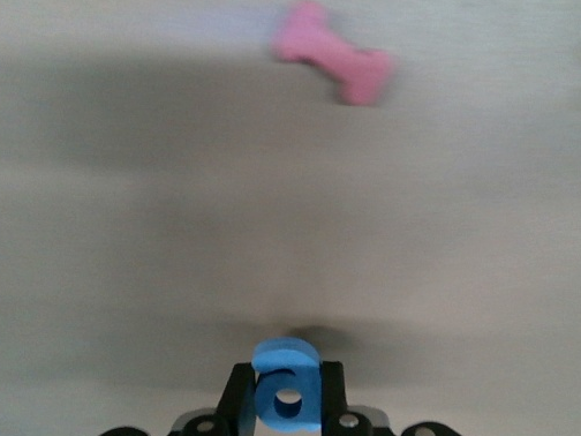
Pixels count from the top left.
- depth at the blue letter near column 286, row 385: 141 millimeters
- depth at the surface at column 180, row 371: 166 millimeters
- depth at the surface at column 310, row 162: 137 millimeters
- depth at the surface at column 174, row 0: 124 millimeters
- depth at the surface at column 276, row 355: 139 millimeters
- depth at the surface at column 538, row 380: 159 millimeters
